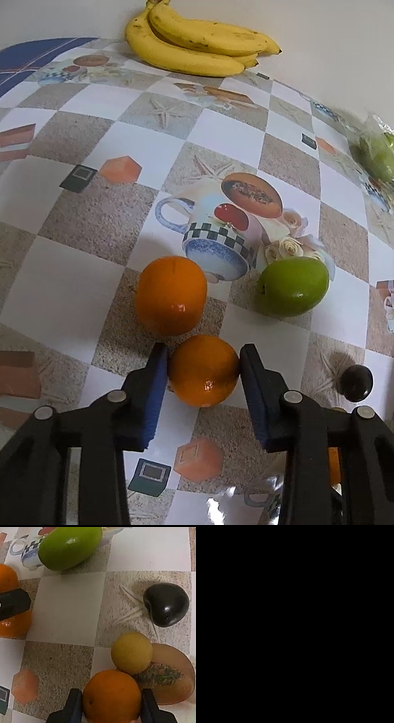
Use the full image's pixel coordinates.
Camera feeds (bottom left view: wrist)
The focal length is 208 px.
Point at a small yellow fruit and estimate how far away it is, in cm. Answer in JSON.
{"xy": [131, 653], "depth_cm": 11.7}
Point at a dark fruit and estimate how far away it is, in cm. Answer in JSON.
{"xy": [165, 609], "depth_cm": 11.5}
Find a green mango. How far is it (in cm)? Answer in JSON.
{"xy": [71, 544], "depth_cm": 14.2}
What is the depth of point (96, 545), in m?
0.15
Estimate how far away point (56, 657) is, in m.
0.15
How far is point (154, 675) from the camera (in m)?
0.13
